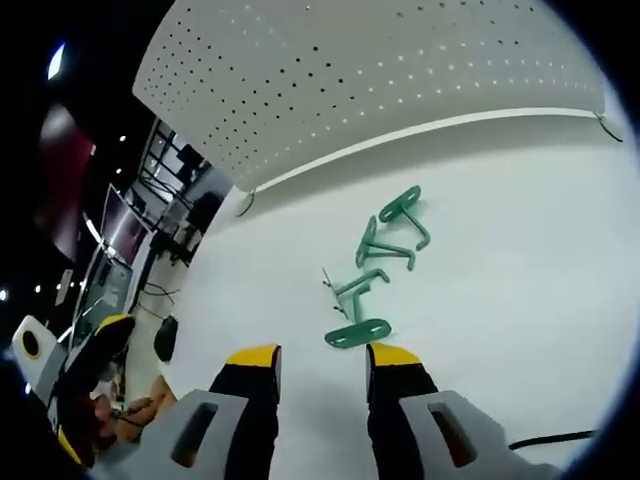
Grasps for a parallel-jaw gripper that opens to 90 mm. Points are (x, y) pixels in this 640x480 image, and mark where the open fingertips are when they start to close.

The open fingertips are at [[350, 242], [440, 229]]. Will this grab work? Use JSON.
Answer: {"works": true}

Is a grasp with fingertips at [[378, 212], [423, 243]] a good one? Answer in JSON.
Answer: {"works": true}

